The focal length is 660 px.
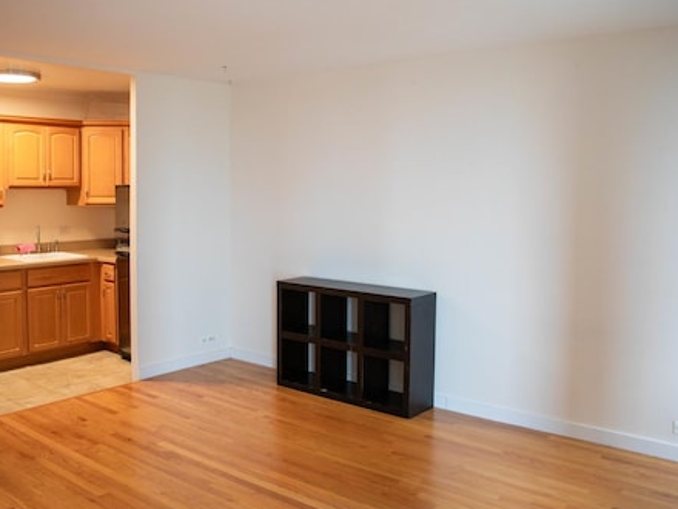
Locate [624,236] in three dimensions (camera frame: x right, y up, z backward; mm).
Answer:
(1690, 108, -4014)

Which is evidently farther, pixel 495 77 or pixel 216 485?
pixel 495 77

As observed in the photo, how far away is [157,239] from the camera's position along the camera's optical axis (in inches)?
211

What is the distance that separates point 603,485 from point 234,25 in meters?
3.19

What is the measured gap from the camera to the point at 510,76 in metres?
4.34

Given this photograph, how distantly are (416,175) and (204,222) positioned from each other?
200 centimetres

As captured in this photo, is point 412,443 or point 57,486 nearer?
point 57,486

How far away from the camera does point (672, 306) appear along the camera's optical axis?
3899 millimetres

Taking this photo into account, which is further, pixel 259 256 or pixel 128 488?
pixel 259 256

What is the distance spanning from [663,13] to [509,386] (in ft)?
7.96

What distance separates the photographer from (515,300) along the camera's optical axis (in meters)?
4.43

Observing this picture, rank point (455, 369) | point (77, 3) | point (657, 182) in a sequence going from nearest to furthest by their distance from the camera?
point (77, 3)
point (657, 182)
point (455, 369)

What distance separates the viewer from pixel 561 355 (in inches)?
169

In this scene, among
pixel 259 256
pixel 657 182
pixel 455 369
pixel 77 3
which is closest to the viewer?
pixel 77 3

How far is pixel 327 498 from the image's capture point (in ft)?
11.1

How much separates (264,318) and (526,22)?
328 centimetres

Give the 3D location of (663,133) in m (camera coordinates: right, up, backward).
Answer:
(1.85, 0.69, -3.85)

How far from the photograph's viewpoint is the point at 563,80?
415cm

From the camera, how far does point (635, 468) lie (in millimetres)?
3845

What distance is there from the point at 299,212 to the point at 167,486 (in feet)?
8.65

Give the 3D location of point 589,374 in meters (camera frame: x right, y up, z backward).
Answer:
(1.54, -0.73, -4.20)

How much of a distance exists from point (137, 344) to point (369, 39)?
3000 millimetres

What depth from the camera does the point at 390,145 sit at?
492 centimetres
